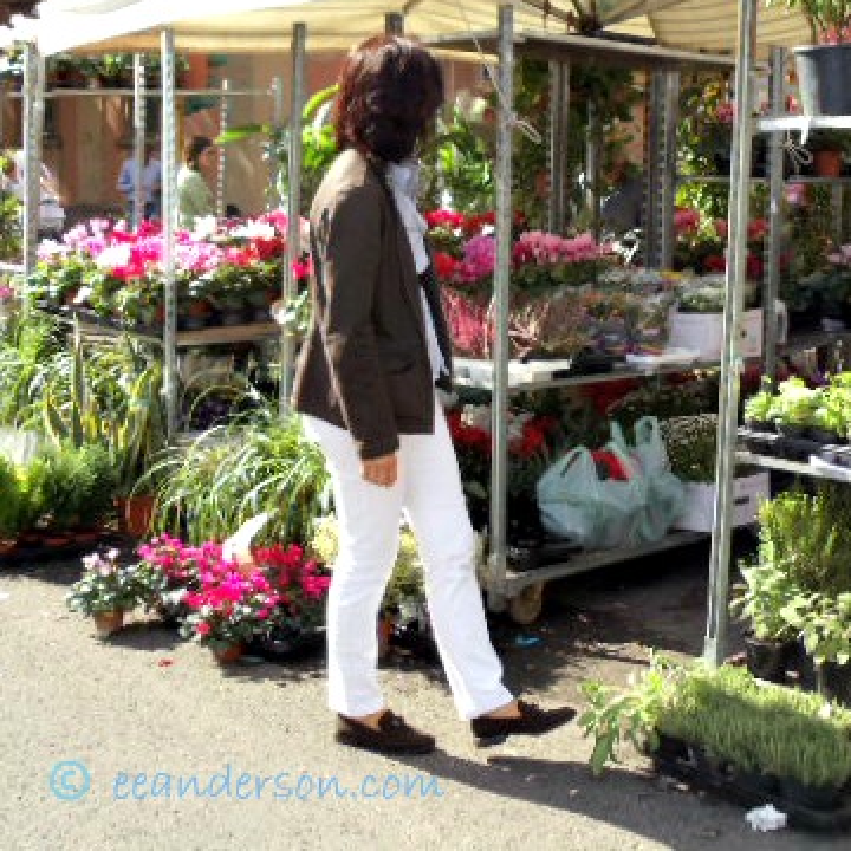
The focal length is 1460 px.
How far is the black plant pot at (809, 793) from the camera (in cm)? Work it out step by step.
Opposite edges: (779, 789), (838, 801)
True size ≈ 14.6 cm
Size in the image = √((838 − 779)² + (801 − 789)²) = 60 px
Depth = focal length × true size / size in the image = 1460 × 14.6 / 60 = 355.3 cm
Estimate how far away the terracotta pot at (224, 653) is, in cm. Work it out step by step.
Opposite edges: (210, 652), (242, 652)
True size ≈ 10.3 cm
Size in the image = 242 − 210 = 32 px
Depth = focal length × true size / size in the image = 1460 × 10.3 / 32 = 469.9 cm
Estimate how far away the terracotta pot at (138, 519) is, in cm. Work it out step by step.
Opposite edges: (136, 495), (136, 539)
True size ≈ 18.7 cm
Size in the image = 539 − 495 = 44 px
Depth = focal length × true size / size in the image = 1460 × 18.7 / 44 = 620.5 cm
